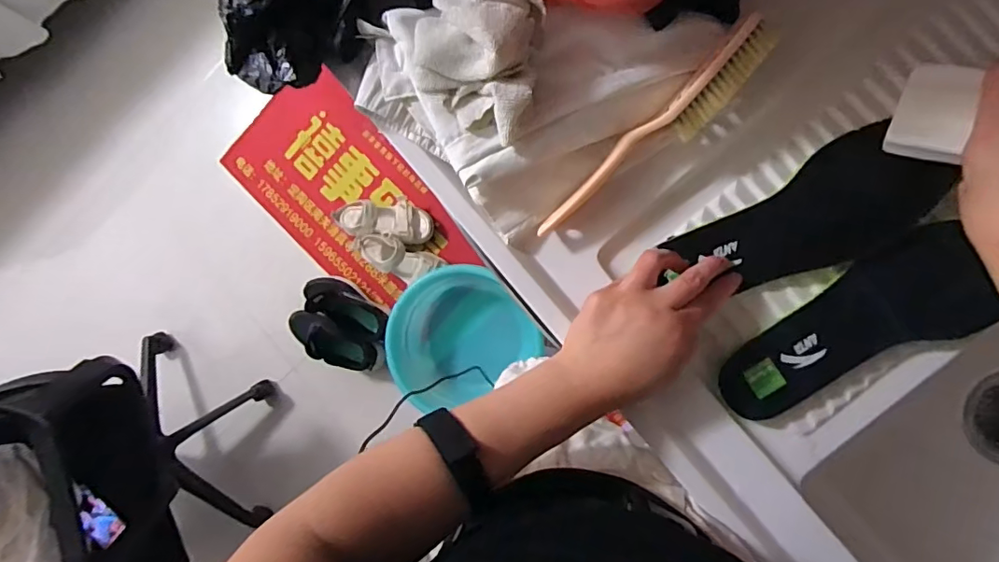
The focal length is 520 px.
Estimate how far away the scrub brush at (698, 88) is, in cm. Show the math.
Opposite edges: (538, 237), (763, 18)
Actual size across the view ≈ 24.9 cm
Apparent size = sqrt((763 - 538)^2 + (237 - 18)^2) = 314 px
Depth = focal length * actual size / apparent size = 520 * 24.9 / 314 = 41.2 cm
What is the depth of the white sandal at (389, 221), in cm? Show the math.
Opposite edges: (332, 213), (434, 228)
Actual size across the view ≈ 27.1 cm
Apparent size = sqrt((434 - 332)^2 + (228 - 213)^2) = 103 px
Depth = focal length * actual size / apparent size = 520 * 27.1 / 103 = 136.8 cm
